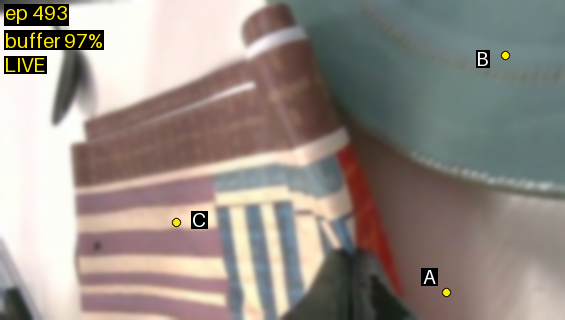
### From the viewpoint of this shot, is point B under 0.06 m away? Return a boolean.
false

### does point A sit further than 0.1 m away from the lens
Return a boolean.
true

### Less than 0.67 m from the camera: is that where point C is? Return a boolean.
true

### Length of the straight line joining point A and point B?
0.076 m

